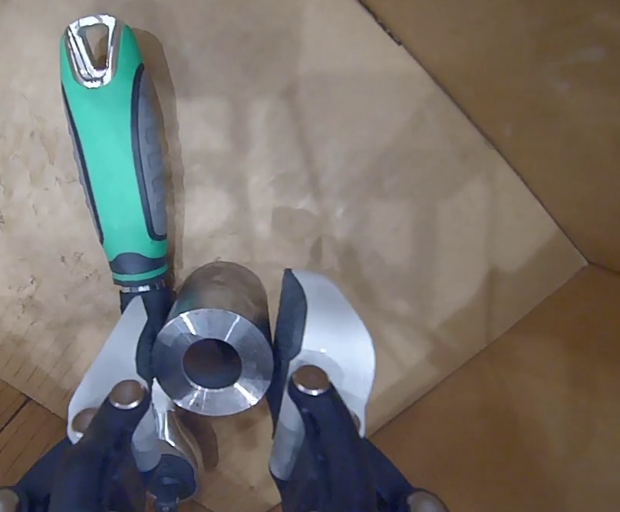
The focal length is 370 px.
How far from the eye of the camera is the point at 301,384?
83 millimetres

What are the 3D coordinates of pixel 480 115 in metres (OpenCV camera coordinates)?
(0.056, -0.046, 0.139)

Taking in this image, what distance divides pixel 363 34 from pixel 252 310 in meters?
0.10

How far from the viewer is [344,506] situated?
65 mm

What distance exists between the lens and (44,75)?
12.1 centimetres

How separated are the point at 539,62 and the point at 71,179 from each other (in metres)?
0.15

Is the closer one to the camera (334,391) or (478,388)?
(334,391)

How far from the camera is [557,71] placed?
9.5cm

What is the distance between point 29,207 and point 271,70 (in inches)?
4.37

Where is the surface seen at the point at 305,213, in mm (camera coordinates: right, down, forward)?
(-4, -16, 156)

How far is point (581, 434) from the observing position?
12.7 cm

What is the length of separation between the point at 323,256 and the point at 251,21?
0.09 meters

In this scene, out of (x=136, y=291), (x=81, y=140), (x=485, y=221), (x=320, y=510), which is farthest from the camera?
(x=485, y=221)

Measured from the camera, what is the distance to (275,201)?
6.00 inches

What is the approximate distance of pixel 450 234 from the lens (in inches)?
6.60

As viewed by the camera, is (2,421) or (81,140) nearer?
(81,140)

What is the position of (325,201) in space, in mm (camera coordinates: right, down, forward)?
(5, -20, 156)

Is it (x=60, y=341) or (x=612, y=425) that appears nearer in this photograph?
(x=612, y=425)

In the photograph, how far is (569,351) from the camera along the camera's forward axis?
0.15m

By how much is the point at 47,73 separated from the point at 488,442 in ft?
0.70

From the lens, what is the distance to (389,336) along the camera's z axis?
0.590ft

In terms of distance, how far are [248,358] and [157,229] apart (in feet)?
0.20

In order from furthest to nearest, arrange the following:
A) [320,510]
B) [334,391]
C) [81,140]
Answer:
1. [81,140]
2. [334,391]
3. [320,510]
